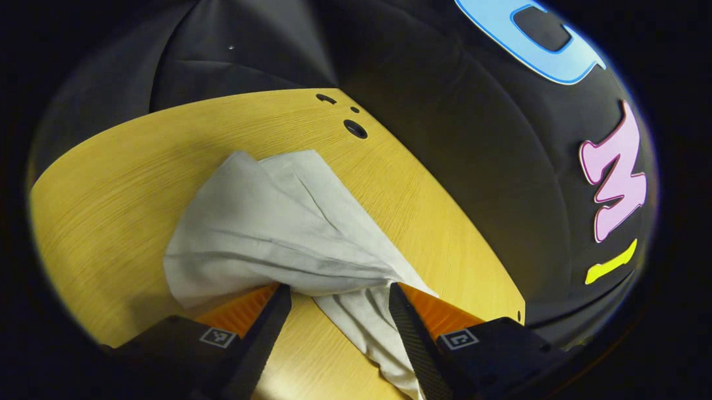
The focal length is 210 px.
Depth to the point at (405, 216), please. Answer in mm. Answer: Depth: 316mm.
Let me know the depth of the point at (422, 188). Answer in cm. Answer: That's 41.7cm.
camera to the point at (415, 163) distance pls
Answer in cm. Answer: 47.7cm.
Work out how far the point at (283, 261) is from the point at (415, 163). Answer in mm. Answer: roughly 411mm
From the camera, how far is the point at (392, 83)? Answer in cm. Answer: Looks like 40.0cm.
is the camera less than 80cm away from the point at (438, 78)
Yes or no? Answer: yes
